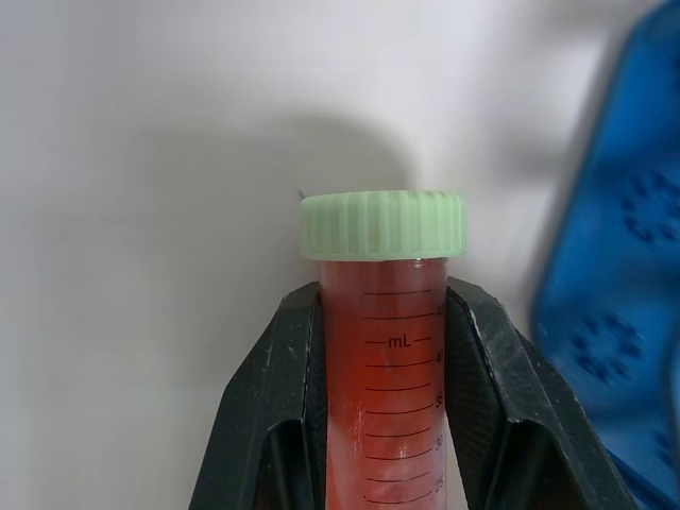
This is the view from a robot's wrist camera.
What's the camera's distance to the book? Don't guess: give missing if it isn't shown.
missing
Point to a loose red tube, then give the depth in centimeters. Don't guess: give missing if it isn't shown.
column 383, row 394, 8.2 centimeters
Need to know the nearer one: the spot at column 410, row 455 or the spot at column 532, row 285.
the spot at column 410, row 455
